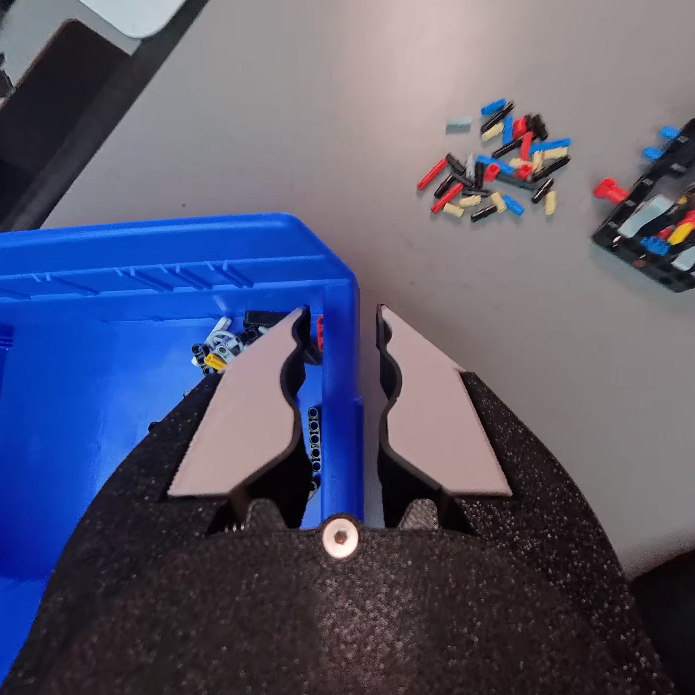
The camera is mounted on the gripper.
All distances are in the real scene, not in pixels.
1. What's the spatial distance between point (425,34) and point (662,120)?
16.2 cm
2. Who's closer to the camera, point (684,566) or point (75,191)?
point (684,566)
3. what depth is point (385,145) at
20.9 cm
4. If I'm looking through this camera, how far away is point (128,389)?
22.2 cm
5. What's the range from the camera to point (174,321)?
22.0 cm
